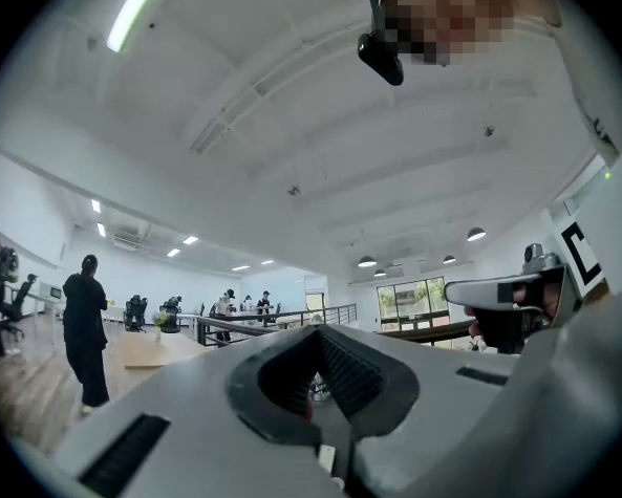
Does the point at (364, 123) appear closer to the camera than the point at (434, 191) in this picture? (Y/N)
Y

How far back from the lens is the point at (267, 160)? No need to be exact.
From the lens, the point at (267, 160) is about 2.6 m away.

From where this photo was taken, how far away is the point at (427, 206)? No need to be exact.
The point at (427, 206) has a depth from the camera of 3.9 m.

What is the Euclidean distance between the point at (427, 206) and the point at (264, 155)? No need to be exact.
The straight-line distance between the point at (427, 206) and the point at (264, 155) is 4.4 m.

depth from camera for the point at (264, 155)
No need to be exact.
The depth of the point at (264, 155) is 2.5 m.

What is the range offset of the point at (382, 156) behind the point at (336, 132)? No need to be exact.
The point at (382, 156) is farther from the camera than the point at (336, 132) by 0.5 m.

